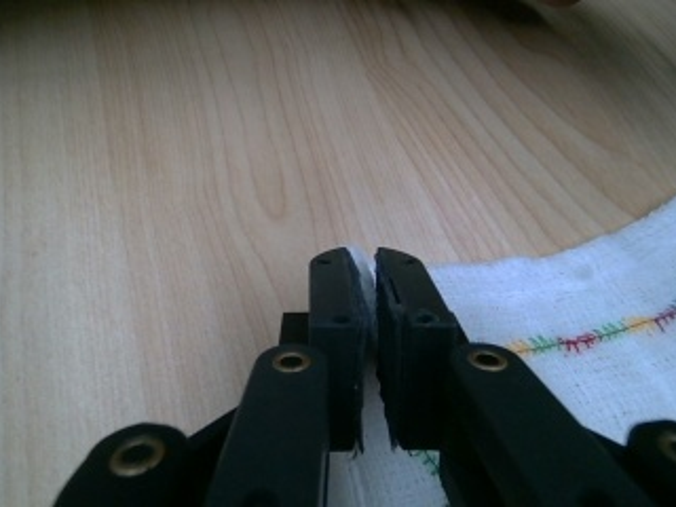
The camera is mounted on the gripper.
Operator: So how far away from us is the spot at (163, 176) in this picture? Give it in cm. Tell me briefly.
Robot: That's 13.5 centimeters.
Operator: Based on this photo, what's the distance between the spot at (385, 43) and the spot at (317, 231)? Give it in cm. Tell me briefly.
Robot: Around 9.1 centimeters, point to point.
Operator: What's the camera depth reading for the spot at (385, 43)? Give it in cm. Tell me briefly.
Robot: Depth: 17.9 centimeters.
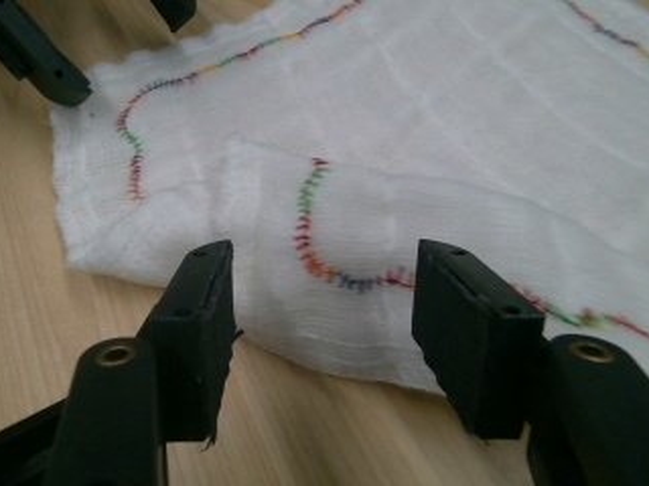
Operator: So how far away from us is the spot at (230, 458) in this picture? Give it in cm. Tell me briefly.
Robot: That's 11.9 centimeters.
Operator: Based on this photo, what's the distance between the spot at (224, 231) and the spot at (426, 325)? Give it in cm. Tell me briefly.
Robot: Around 7.3 centimeters, point to point.
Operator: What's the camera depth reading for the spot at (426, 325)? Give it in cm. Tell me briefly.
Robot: Depth: 9.3 centimeters.
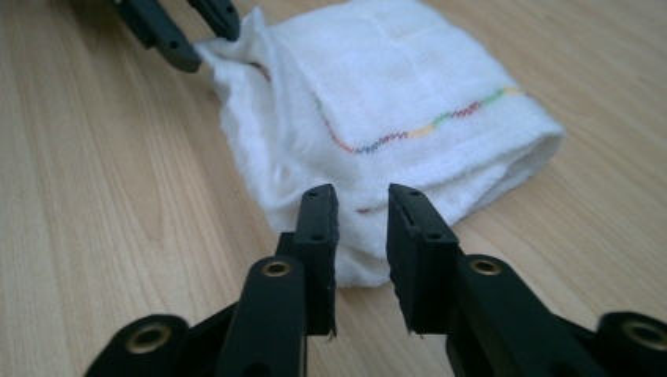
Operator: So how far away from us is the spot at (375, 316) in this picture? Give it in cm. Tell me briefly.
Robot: That's 13.2 centimeters.
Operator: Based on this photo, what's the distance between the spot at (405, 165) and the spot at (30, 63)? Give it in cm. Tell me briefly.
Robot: Around 22.2 centimeters, point to point.
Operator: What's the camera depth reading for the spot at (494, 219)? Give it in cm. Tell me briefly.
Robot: Depth: 15.8 centimeters.
